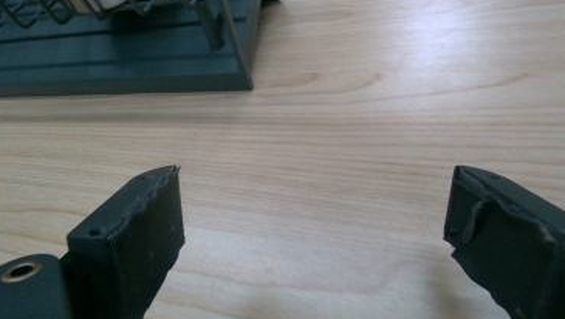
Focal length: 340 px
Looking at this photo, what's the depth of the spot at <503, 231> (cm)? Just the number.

7.0

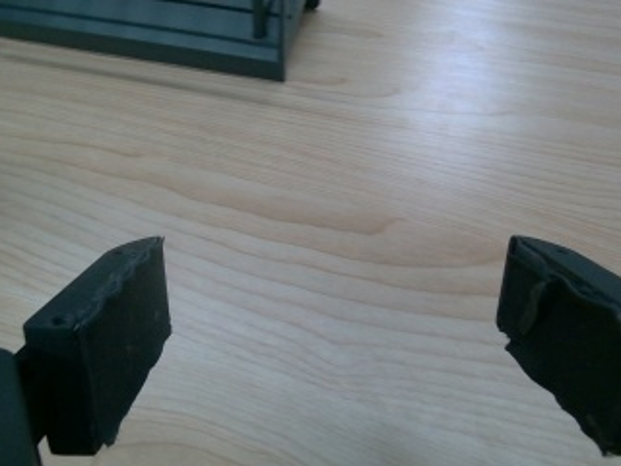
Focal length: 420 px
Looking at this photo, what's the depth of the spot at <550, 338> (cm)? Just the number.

7.9

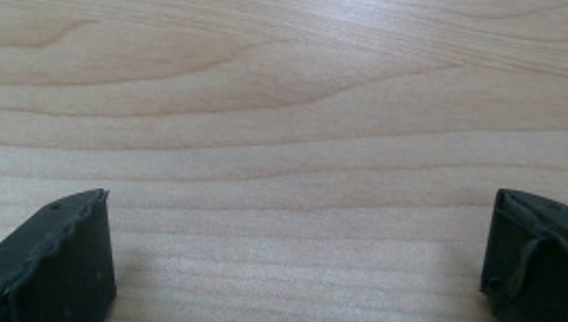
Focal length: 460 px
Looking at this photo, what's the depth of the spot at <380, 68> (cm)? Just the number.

13.4

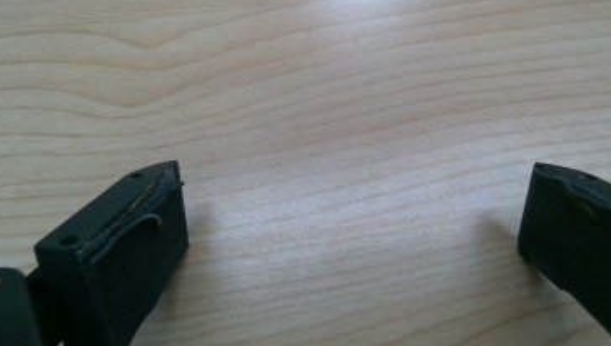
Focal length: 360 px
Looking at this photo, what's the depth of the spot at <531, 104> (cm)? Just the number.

11.4

